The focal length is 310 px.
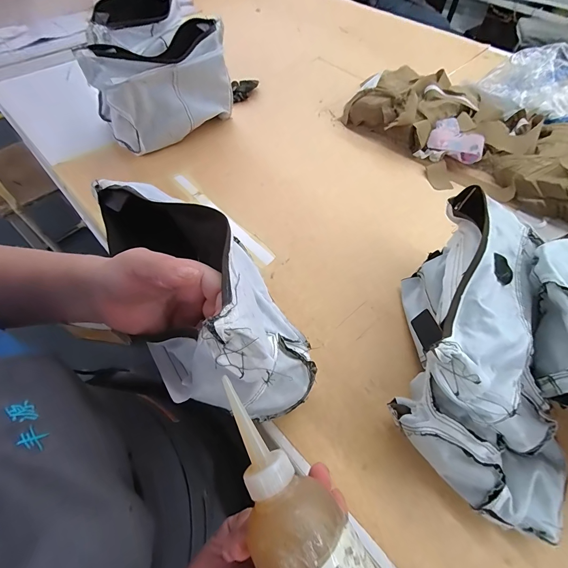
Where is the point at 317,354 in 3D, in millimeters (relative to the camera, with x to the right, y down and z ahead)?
(45, 97, 424)

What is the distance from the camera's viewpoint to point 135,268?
21.6 centimetres

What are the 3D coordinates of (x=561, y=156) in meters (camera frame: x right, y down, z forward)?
(0.516, -0.236, 0.573)

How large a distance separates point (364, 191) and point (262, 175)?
0.212 meters

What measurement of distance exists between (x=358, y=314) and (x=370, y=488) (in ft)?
0.716

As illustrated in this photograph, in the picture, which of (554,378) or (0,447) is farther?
(554,378)

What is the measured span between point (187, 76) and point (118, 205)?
41.5cm

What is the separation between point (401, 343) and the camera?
43.4cm

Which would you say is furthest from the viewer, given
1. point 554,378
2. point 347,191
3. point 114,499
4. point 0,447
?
point 347,191

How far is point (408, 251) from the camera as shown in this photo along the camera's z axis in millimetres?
534

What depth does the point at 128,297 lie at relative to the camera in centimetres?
24.2

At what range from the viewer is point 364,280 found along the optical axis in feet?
1.637

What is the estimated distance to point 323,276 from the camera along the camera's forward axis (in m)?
0.502

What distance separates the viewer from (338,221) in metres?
0.572

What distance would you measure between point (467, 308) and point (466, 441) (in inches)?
5.14

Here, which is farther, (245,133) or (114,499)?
(245,133)

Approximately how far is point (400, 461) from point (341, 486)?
0.075m

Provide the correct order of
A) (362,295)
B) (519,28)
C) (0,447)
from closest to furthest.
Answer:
(0,447) < (362,295) < (519,28)

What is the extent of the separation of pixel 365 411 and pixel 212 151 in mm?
612

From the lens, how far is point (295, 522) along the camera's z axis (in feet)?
0.555

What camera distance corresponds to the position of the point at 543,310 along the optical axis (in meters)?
0.380

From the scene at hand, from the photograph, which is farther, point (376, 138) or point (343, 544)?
point (376, 138)

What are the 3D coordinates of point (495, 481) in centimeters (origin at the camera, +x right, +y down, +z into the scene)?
(20.8, 19.4, 30.3)
